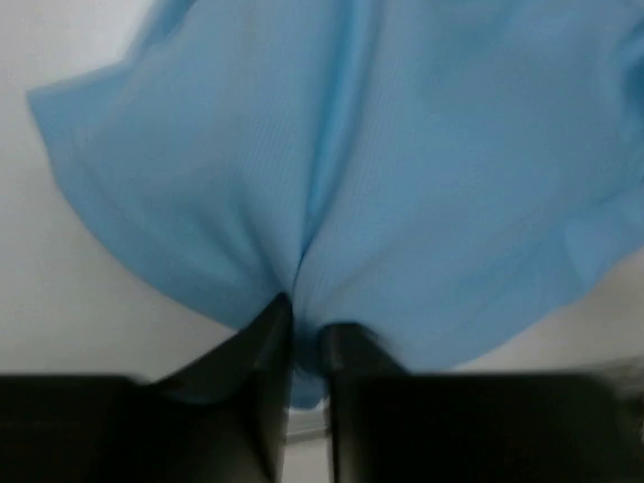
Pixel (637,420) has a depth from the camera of 23.2 inches.
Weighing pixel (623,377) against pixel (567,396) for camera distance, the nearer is pixel (567,396).
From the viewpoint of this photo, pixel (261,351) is 3.7 inches away.
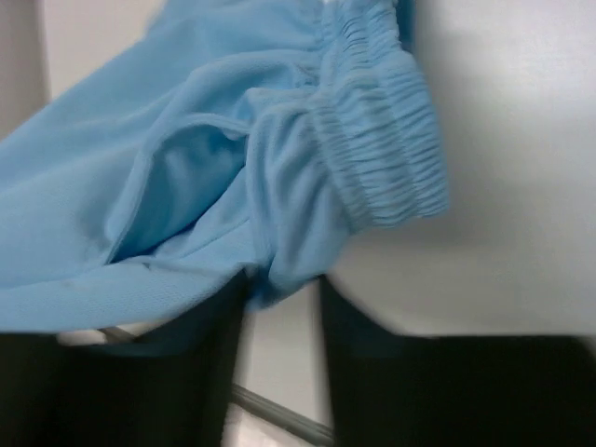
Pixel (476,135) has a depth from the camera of 11.4 inches.
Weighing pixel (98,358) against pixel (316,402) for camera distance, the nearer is pixel (98,358).
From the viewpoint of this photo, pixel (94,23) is 21.9 inches away.
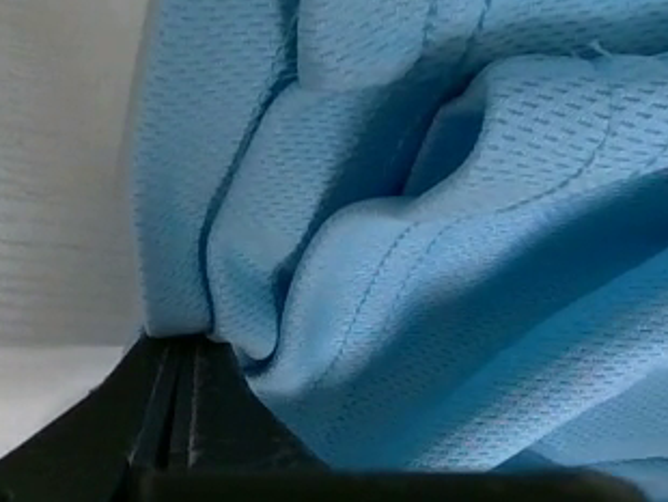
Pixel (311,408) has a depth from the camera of 6.1 inches.
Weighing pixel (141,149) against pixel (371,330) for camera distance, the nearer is pixel (141,149).
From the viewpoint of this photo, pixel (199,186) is 4.3 inches away.
